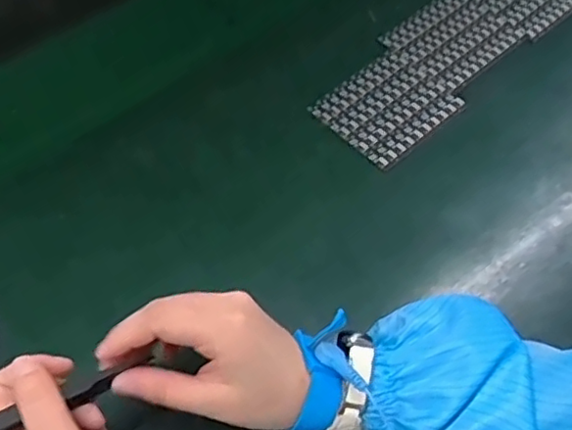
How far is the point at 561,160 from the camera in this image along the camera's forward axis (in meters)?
0.51

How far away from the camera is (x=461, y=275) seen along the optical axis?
1.444 ft

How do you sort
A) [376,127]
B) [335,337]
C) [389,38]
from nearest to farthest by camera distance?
[335,337], [376,127], [389,38]

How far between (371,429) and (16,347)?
0.24 meters

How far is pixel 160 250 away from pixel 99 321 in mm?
72

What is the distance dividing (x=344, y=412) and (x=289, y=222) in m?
0.17

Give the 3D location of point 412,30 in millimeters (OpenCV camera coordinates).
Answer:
(107, -153, 574)

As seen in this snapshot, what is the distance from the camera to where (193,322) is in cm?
30.2

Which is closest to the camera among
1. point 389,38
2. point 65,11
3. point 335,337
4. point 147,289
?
point 335,337

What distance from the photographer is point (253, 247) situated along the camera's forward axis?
46.3 centimetres

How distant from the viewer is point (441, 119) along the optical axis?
0.52 m

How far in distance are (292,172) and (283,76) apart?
0.09 metres

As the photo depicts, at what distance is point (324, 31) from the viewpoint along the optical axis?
56.2 cm

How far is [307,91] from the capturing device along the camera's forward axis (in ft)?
1.74

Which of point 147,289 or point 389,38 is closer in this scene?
point 147,289

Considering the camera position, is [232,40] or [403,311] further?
[232,40]

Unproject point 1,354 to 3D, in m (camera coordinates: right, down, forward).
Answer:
(-0.184, 0.090, 0.390)

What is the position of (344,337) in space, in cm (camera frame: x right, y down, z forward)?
(3.2, 6.8, 34.5)

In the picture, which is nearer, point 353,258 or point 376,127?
point 353,258

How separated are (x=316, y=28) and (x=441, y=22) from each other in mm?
110

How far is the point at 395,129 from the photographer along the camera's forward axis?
50.9cm

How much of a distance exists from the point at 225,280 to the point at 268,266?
3.2cm

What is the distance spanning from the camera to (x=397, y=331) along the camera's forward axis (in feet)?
1.21
